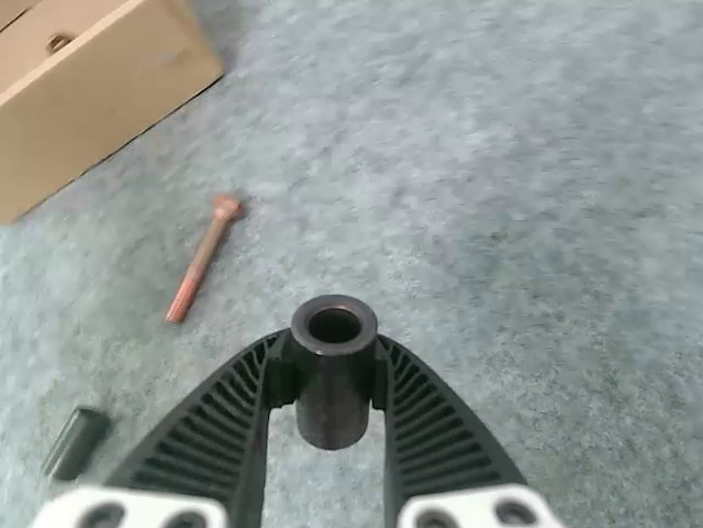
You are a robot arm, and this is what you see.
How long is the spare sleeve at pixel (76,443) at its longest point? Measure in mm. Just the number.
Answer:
43
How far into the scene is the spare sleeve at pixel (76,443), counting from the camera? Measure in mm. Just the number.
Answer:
246
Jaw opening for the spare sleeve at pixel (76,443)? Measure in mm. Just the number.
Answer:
18
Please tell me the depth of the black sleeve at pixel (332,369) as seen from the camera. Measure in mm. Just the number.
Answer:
110
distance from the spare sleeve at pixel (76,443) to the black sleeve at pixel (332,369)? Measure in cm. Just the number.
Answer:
20.3
